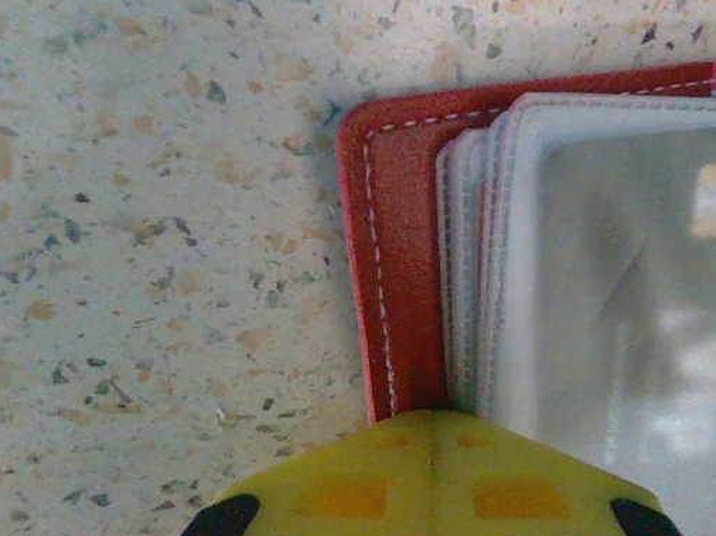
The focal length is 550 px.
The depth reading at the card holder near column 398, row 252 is 7.7 cm.
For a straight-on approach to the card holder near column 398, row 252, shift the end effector 0.5 cm left and 3.6 cm up.
